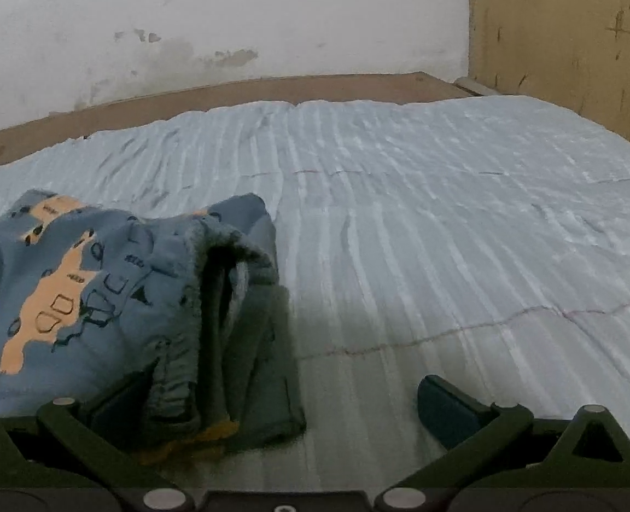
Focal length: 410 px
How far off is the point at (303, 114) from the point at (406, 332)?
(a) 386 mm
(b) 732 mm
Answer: a
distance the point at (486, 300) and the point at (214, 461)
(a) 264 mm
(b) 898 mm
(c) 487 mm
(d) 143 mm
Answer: d
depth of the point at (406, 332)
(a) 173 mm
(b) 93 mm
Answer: a
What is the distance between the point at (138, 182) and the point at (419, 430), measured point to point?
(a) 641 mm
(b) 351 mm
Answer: b
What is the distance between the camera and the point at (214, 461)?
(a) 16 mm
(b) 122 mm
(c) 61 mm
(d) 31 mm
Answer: b
